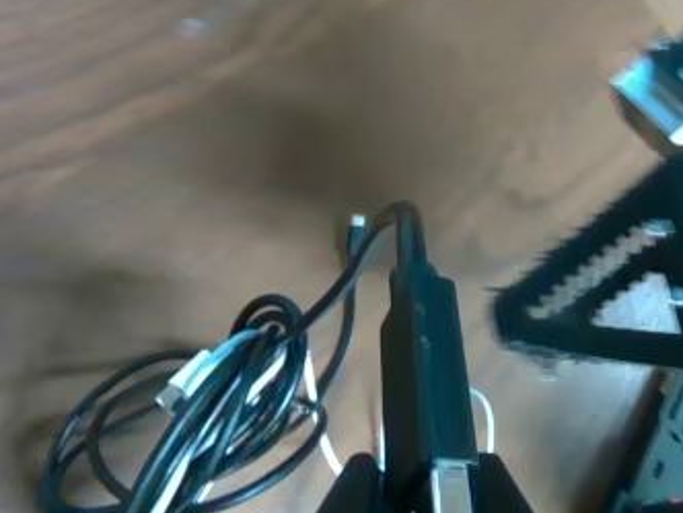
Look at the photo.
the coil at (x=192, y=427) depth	22.3 centimetres
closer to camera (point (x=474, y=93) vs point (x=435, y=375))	point (x=435, y=375)
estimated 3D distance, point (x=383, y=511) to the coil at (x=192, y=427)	15.6 centimetres
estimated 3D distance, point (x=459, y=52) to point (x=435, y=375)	51.6 centimetres
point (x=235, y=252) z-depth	40.4 centimetres
